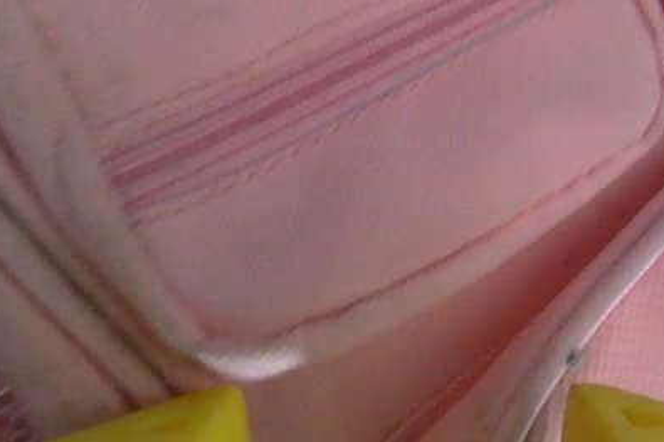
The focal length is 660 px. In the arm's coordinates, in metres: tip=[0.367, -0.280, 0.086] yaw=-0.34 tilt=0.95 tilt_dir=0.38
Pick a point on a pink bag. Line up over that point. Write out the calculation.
Pink bag: at (353, 98)
Going straight down, the gripper lands at: (363, 410)
Gap right in the picture ~ -0.007 m
Gap up in the picture ~ 0.045 m
Picture right, in the arm's axes = (cos(yaw), sin(yaw)) = (cos(-0.34), sin(-0.34)) = (0.943, -0.333)
Picture up, in the arm's axes = (-sin(yaw), cos(yaw)) = (0.333, 0.943)
Move = gap right * picture right + gap up * picture up = -0.007 * (0.943, -0.333) + 0.045 * (0.333, 0.943) = (0.008, 0.045) m
Target = tip + move = (0.367, -0.280) + (0.008, 0.045) = (0.375, -0.235) m
Distance to move = sqrt(0.008**2 + 0.045**2) = 0.046 m
Lined up already (within 0.02 m)? 0.046 >= 0.02, so no
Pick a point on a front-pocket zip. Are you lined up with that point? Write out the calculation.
Front-pocket zip: at (197, 150)
Going straight down, the gripper lands at: (363, 410)
Gap right in the picture ~ -0.030 m
Gap up in the picture ~ 0.036 m
Picture right, in the arm's axes = (cos(yaw), sin(yaw)) = (cos(-0.34), sin(-0.34)) = (0.943, -0.333)
Picture up, in the arm's axes = (-sin(yaw), cos(yaw)) = (0.333, 0.943)
Move = gap right * picture right + gap up * picture up = -0.030 * (0.943, -0.333) + 0.036 * (0.333, 0.943) = (-0.016, 0.044) m
Target = tip + move = (0.367, -0.280) + (-0.016, 0.044) = (0.351, -0.236) m
Distance to move = sqrt((-0.016)**2 + 0.044**2) = 0.047 m
Lined up (within 0.02 m)? 0.047 >= 0.02, so no
